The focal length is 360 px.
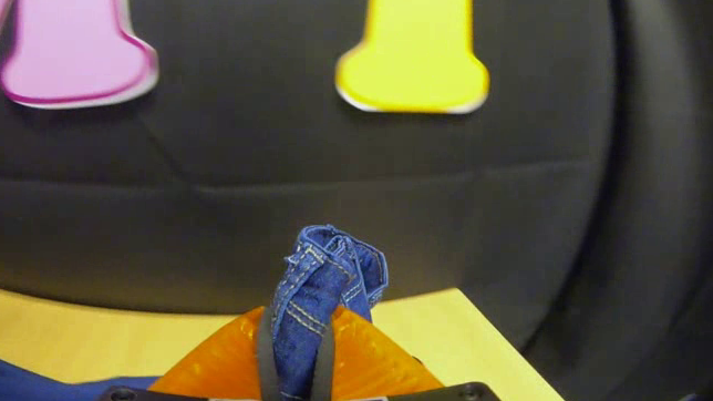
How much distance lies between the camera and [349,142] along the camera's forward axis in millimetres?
434

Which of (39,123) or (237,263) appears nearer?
(39,123)

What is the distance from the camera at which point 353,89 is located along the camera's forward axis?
400 millimetres

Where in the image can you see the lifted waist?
(324,274)

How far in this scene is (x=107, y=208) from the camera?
370 mm

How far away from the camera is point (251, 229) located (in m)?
0.45

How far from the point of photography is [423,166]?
49.2 centimetres

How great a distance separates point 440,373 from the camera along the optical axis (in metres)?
0.46

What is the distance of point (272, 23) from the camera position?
1.092ft

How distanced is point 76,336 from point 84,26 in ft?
1.73

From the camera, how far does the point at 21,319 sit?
0.38m

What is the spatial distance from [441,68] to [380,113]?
10.9 cm

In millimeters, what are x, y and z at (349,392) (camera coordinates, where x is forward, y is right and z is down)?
(81, 1, 58)

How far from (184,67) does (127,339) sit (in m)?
0.47

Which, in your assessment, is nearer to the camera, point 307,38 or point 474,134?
point 307,38

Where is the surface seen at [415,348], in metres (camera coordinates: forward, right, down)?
(0.514, 0.102, 0.266)

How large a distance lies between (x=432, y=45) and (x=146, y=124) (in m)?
0.37

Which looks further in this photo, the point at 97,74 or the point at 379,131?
the point at 379,131
